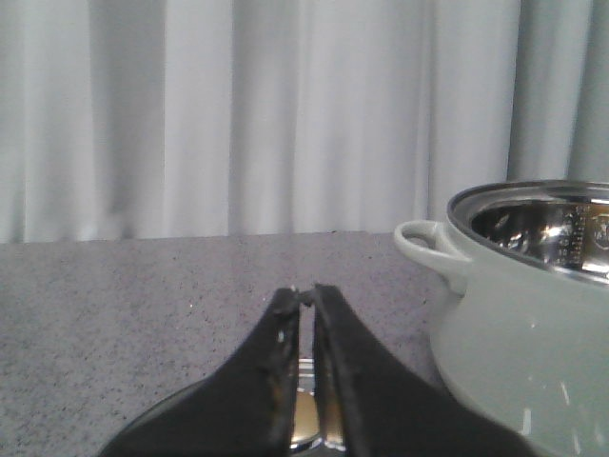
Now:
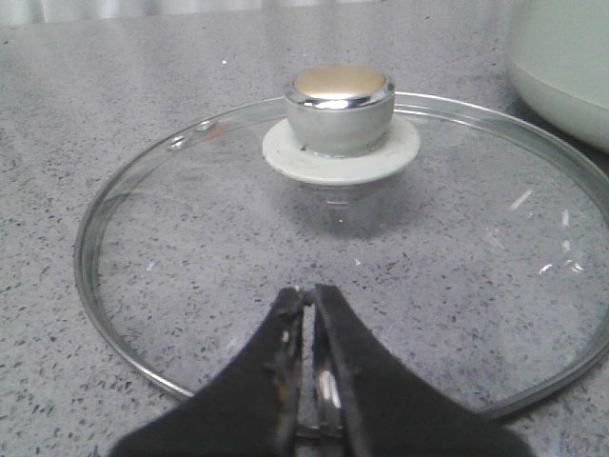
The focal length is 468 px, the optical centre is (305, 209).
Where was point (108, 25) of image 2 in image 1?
[85, 249]
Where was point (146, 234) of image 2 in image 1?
out of view
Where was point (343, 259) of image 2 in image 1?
out of view
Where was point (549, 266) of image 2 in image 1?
out of view
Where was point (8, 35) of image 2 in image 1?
out of view
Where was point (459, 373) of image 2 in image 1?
out of view
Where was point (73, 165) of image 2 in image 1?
[40, 447]
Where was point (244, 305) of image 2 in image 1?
out of view
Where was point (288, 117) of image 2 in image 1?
hidden
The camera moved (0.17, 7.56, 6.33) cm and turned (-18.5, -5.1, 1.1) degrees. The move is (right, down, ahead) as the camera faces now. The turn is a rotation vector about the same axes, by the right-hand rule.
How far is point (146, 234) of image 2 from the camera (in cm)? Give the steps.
In image 1: out of view, so can't triangulate
Estimated depth: about 22.2 cm
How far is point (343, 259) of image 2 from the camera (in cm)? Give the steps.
In image 1: out of view, so can't triangulate
Estimated depth: about 19.9 cm
